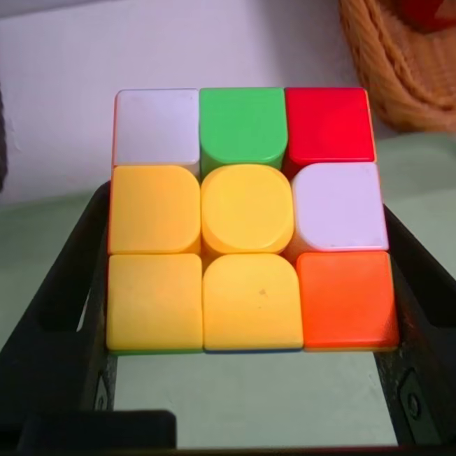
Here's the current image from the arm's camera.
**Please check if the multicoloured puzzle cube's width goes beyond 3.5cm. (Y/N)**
Y.

